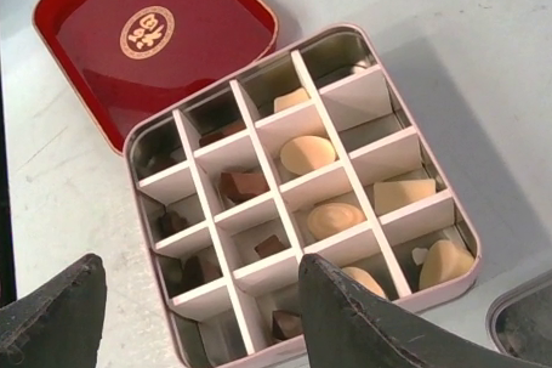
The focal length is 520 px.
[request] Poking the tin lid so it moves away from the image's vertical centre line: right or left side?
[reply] Right.
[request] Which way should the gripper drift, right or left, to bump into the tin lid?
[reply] Left.
